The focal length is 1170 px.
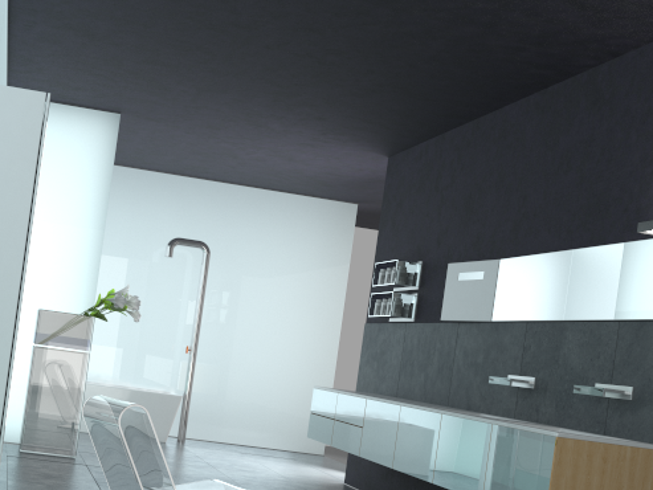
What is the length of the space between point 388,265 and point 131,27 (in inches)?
172

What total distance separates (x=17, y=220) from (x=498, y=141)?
550 cm

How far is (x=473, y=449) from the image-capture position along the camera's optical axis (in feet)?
27.1

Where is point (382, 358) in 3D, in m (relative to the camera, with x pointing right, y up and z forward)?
(0.60, -1.23, 12.79)

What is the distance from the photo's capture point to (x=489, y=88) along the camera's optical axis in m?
10.2

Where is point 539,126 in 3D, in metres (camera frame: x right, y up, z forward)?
(1.72, 0.95, 9.98)

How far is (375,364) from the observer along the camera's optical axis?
1297 centimetres

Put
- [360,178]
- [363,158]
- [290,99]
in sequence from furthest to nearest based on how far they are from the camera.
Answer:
1. [360,178]
2. [363,158]
3. [290,99]

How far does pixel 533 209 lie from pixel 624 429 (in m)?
2.49

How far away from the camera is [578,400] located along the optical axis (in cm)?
850

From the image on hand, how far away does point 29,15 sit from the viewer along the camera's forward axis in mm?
9488

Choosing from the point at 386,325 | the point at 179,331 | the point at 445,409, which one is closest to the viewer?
the point at 445,409

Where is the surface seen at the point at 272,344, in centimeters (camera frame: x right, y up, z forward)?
(-79, -147, 1722)

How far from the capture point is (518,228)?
10.0 metres

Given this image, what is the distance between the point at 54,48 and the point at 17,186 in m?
4.42

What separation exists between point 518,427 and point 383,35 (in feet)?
10.3

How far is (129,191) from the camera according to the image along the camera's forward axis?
16807 millimetres

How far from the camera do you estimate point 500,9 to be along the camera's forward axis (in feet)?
26.6

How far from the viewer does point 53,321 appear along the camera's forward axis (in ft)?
39.0

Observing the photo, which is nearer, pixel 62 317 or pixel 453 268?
pixel 453 268

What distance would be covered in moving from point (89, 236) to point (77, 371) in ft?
5.50

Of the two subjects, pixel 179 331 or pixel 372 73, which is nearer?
pixel 372 73

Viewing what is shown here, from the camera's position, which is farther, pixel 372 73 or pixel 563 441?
pixel 372 73
